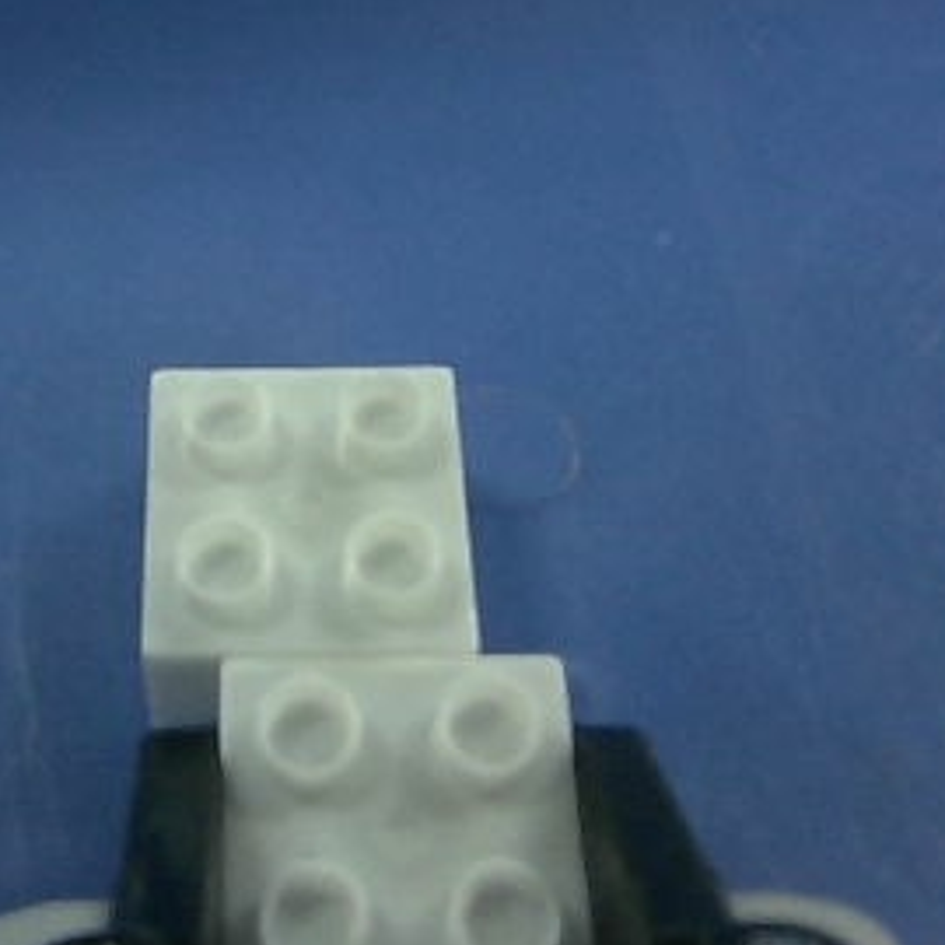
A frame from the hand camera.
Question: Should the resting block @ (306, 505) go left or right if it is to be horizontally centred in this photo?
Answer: Right

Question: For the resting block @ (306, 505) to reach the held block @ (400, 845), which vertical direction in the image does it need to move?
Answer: Down

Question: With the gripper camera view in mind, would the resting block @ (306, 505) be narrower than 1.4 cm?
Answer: No

